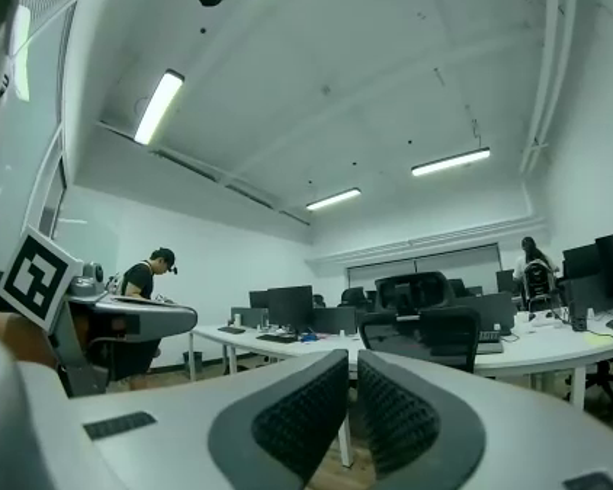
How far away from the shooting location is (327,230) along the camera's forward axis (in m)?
5.676

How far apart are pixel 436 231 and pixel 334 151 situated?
8.203 ft

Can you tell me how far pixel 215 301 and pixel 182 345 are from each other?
916 millimetres

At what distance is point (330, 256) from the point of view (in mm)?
5317

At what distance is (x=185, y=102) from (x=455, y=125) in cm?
393.2

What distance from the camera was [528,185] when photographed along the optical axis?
260.9cm

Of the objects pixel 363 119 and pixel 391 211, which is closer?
pixel 363 119

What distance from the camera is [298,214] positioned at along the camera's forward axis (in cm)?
581.4

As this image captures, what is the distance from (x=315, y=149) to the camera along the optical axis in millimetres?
3529

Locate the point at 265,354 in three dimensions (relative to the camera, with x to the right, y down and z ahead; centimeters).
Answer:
(-32.6, 80.2, 156.3)

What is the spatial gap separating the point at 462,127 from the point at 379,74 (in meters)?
1.672

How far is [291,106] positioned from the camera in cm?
270.2

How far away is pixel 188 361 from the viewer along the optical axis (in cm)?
307.9

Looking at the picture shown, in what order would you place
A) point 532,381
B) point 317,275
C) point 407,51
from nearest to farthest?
point 532,381
point 407,51
point 317,275

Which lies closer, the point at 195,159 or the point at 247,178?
the point at 195,159

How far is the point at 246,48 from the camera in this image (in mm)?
1881

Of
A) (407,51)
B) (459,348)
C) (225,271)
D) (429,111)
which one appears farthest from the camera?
(225,271)

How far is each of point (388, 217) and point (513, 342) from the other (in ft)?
13.217

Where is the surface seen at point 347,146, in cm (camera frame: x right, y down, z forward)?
(64.7, -165.1, 341.1)

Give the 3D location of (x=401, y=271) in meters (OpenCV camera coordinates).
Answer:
(2.158, 0.617, 4.684)

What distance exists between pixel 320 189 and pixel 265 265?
202.3cm

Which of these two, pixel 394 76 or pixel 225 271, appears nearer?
pixel 394 76

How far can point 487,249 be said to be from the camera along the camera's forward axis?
344.3cm
